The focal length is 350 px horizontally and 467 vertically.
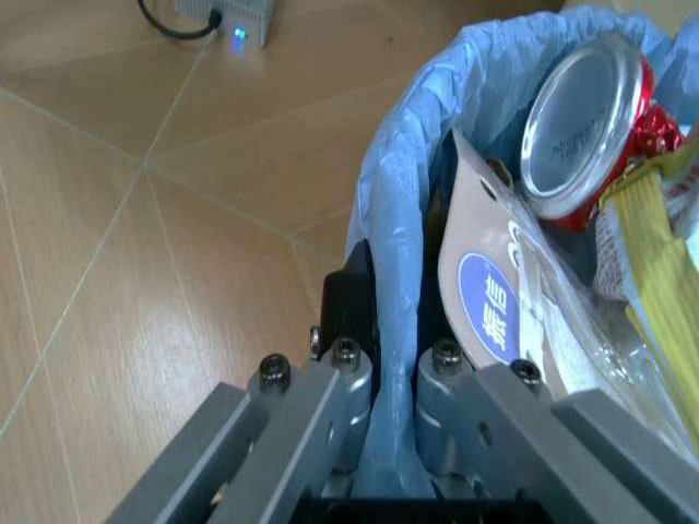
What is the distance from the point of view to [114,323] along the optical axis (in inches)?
15.18

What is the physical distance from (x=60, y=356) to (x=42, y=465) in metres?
0.078

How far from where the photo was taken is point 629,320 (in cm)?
12.3

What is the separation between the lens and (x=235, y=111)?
0.502m

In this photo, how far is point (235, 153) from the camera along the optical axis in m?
0.483

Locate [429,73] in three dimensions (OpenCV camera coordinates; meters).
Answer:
(0.027, -0.047, 0.116)

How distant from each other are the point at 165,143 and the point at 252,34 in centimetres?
18.5

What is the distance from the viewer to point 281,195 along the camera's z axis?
484mm

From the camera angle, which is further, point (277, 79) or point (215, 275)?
point (277, 79)

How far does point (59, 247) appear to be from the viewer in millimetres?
392

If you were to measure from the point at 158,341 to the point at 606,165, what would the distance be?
0.414m

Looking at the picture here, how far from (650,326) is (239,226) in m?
0.419

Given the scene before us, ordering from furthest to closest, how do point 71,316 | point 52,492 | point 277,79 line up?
1. point 277,79
2. point 71,316
3. point 52,492

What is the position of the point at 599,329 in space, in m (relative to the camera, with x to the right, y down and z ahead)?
(0.092, 0.018, 0.127)

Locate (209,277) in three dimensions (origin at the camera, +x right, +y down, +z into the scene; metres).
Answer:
(-0.167, 0.012, 0.427)

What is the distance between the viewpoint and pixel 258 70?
53.2 centimetres

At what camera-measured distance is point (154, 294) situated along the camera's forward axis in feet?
1.331

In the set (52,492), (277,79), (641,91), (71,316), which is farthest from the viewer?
(277,79)

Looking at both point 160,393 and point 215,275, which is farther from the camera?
point 215,275

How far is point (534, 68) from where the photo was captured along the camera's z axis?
0.451 ft

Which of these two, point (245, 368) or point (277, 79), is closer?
point (245, 368)

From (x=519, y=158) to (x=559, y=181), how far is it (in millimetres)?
19

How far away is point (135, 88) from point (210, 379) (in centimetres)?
31.3
